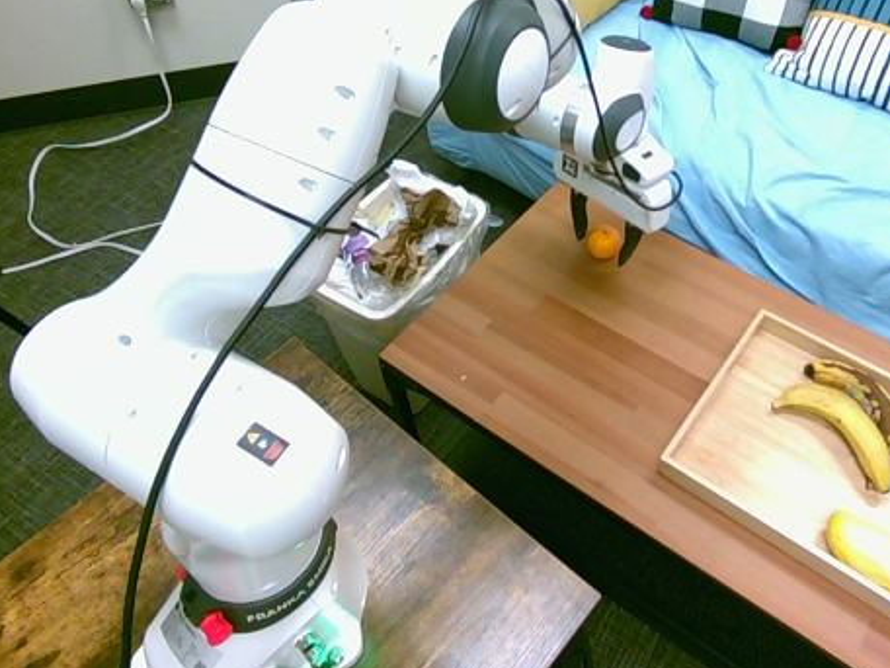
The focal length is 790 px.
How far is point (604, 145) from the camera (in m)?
0.95
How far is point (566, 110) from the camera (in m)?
0.96
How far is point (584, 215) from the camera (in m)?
1.22
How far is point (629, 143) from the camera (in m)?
0.98
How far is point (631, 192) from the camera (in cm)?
110.3
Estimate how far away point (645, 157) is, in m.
1.07
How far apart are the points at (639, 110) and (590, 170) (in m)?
0.19
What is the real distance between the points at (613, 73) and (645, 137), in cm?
13.2
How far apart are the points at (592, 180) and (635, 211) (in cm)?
8.5
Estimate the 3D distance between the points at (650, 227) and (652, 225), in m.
0.006
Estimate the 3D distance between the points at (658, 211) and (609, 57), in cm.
22.9
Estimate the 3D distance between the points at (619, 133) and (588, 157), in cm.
4.9
